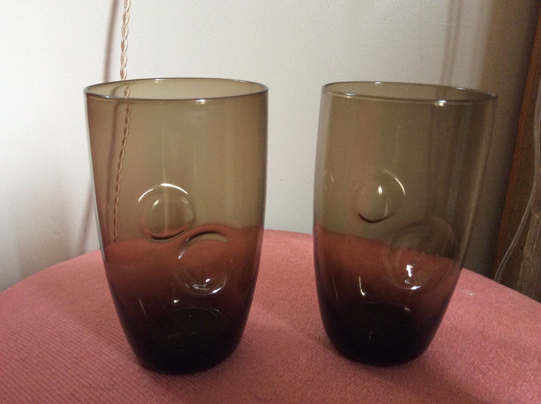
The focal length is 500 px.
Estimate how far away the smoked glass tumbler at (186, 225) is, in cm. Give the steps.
Endpoints: (174, 77), (174, 372)
Actual size ≈ 13.9 cm
Apparent size = 372 - 77 = 295 px
Distance from the camera = focal length · actual size / apparent size = 500 · 13.9 / 295 = 23.6 cm
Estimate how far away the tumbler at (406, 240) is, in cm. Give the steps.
Endpoints: (409, 83), (384, 363)
Actual size ≈ 13.6 cm
Apparent size = √((409 - 384)² + (363 - 83)²) = 281 px
Distance from the camera = focal length · actual size / apparent size = 500 · 13.6 / 281 = 24.2 cm
